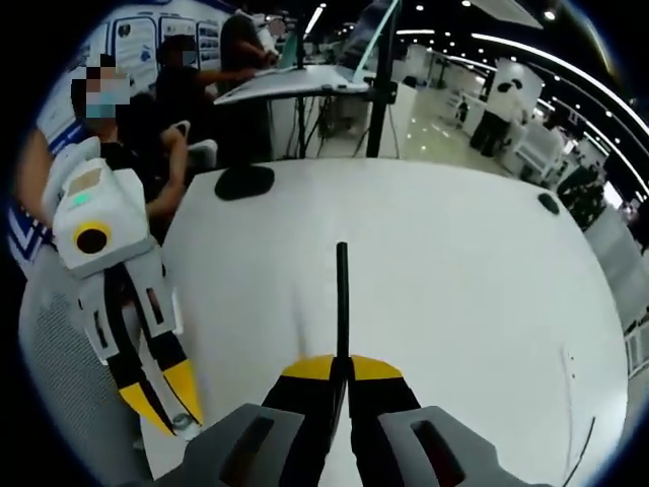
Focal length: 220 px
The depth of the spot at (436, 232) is 0.282 m.
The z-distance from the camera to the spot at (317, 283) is 0.223 m.
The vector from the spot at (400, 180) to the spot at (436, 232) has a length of 0.128 m.
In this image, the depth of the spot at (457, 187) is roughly 0.368 m.
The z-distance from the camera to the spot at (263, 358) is 0.171 m.
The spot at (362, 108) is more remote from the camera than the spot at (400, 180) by 1.222 m.
